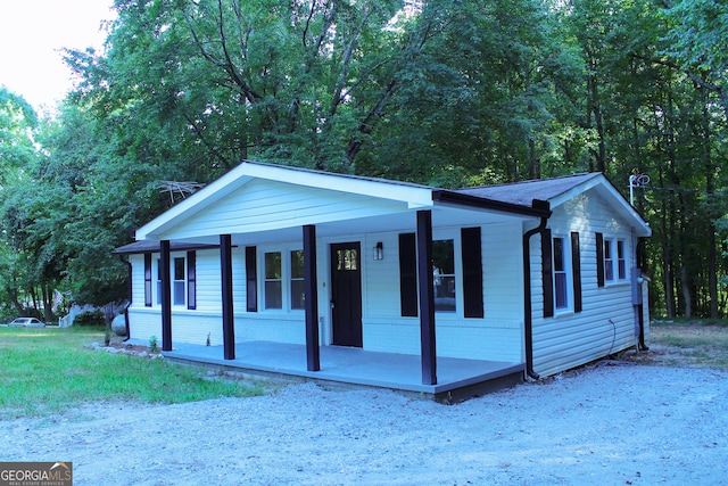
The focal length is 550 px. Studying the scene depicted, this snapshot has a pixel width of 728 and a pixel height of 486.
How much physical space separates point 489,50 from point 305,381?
12.3 m

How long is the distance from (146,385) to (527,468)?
5.92m

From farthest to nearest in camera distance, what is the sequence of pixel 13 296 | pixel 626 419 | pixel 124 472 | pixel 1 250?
1. pixel 13 296
2. pixel 1 250
3. pixel 626 419
4. pixel 124 472

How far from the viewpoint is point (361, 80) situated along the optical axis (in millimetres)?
17781

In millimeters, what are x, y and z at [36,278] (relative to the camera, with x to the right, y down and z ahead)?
(-13380, 1443, 22641)

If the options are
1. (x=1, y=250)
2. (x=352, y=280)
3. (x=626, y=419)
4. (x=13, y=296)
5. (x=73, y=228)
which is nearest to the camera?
(x=626, y=419)

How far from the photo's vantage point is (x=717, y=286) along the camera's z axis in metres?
20.8

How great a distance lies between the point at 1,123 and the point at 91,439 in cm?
2884

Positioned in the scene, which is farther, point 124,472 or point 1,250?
point 1,250

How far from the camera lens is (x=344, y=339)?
1054 centimetres

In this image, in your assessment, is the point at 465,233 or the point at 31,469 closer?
the point at 31,469

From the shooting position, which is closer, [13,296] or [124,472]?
[124,472]

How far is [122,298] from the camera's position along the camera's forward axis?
2145 centimetres

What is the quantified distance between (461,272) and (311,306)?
2454mm

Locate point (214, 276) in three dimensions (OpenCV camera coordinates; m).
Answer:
(-3.39, 0.75, 12.55)

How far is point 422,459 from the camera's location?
450 cm

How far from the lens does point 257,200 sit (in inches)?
339

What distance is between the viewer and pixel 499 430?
17.7 ft

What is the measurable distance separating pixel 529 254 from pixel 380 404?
329 centimetres

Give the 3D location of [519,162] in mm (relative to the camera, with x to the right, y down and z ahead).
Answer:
(5901, -3069, 21031)

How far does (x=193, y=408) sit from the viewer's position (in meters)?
6.45

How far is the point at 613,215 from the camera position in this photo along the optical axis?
1099cm

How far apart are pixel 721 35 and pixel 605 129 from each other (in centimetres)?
1213
